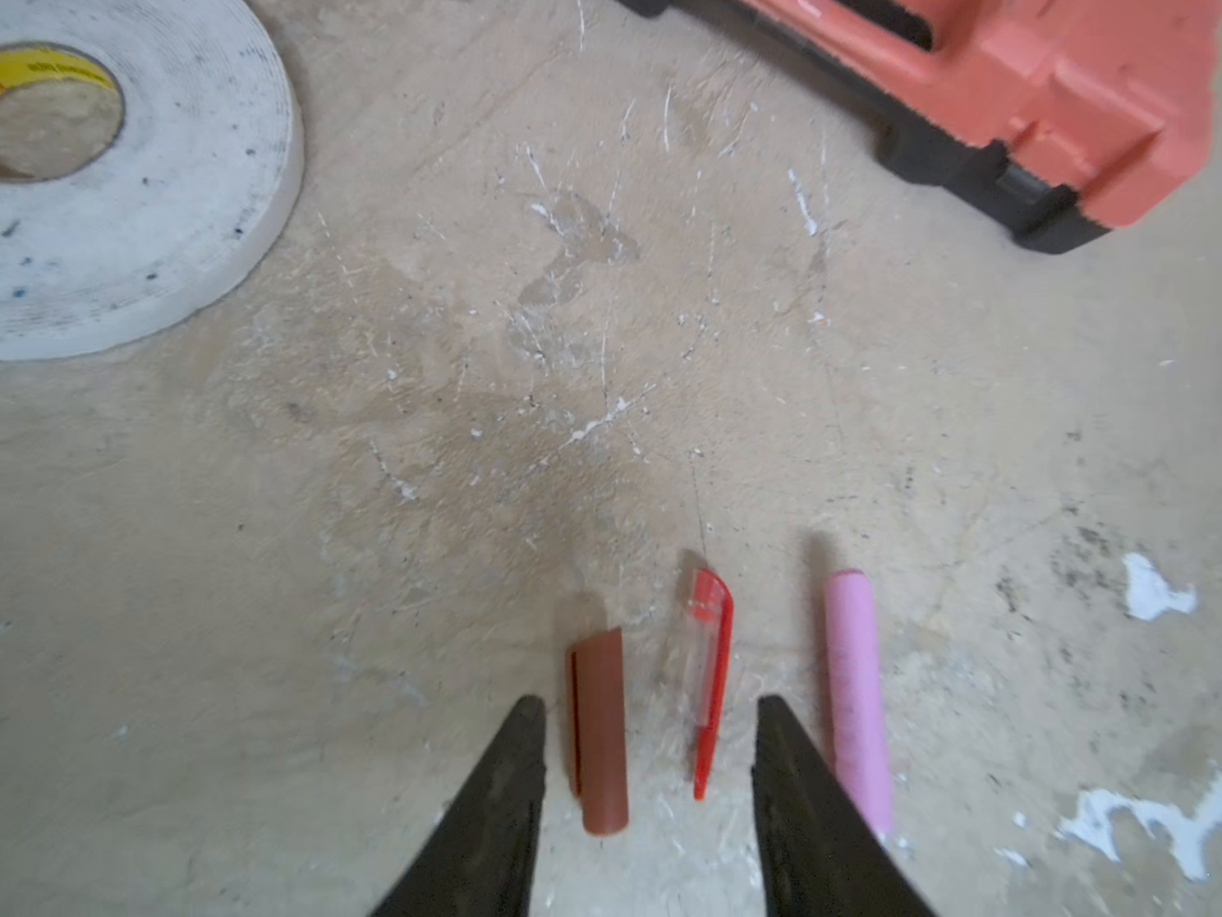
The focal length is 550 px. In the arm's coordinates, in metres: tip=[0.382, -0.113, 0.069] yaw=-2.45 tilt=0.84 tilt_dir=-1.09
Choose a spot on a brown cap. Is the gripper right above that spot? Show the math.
Brown cap: at (601, 733)
Where the gripper would land: (604, 708)
Gap right in the picture ≈ -0.001 m
Gap up in the picture ≈ -0.006 m
Picture right, in the arm's axes = (cos(yaw), sin(yaw)) = (cos(-2.45), sin(-2.45)) = (-0.770, -0.638)
Picture up, in the arm's axes = (-sin(yaw), cos(yaw)) = (0.638, -0.770)
Move = gap right × picture right + gap up × picture up = -0.001 × (-0.770, -0.638) + (-0.006) × (0.638, -0.770) = (-0.003, 0.005) m
Goal = tip + move = (0.382, -0.113) + (-0.003, 0.005) = (0.379, -0.108) m
Distance to move = √((-0.003)² + 0.005²) = 0.006 m
Lined up (within 0.02 m)? 0.006 < 0.02, so yes
